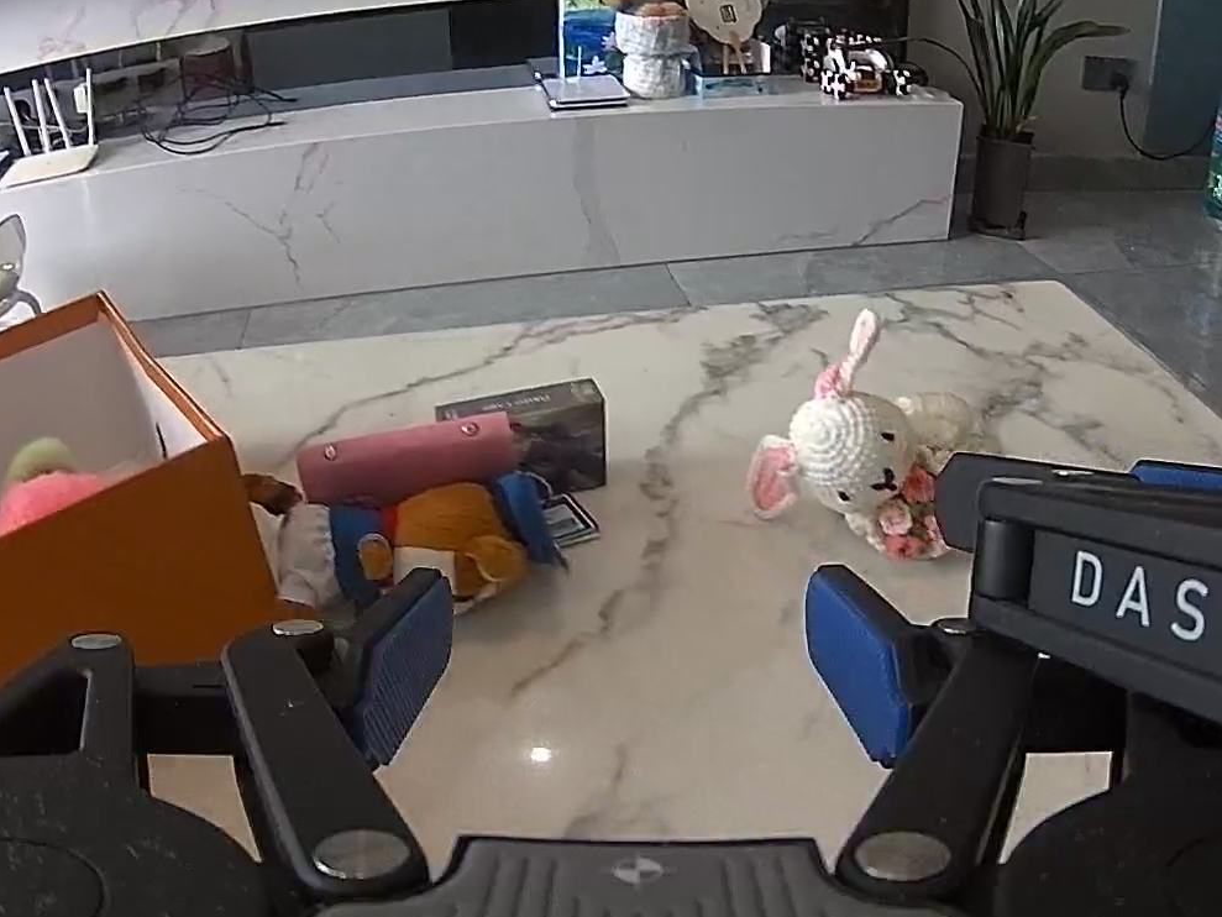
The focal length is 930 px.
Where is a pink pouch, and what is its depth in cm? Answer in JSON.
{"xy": [403, 464], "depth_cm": 41.2}
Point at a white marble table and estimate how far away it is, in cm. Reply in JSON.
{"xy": [693, 655], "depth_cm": 40.0}
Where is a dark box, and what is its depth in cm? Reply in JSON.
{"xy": [539, 420], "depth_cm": 47.5}
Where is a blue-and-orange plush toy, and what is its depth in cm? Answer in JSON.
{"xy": [440, 538], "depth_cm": 38.6}
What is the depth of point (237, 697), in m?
0.083
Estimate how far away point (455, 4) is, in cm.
171.0
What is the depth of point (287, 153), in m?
1.504
